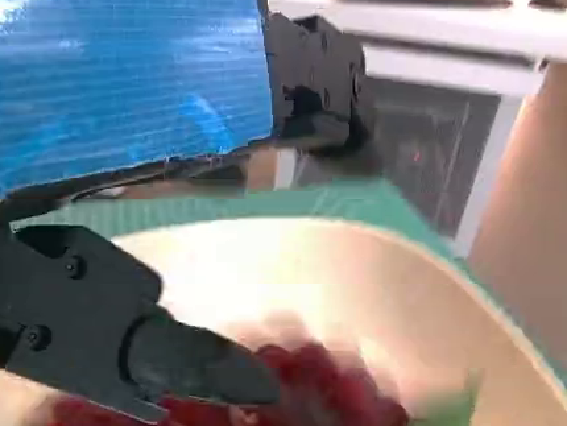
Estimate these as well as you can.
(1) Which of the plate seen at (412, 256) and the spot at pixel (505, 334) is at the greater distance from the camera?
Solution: plate seen at (412, 256)
